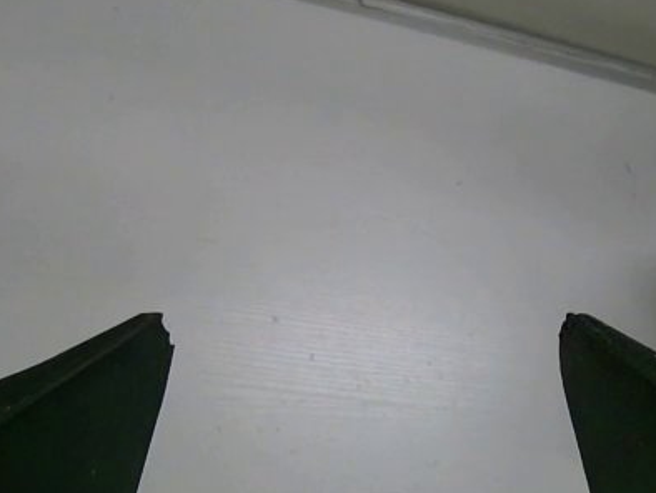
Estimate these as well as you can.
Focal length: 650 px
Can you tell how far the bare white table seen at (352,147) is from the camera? 604 mm
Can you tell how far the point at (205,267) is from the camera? 524 mm
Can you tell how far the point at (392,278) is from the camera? 564 mm
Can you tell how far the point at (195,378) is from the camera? 489 mm
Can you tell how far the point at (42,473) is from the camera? 101 mm
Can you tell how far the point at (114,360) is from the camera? 126 mm
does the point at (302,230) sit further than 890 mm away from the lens nope
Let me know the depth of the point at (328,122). 608 mm
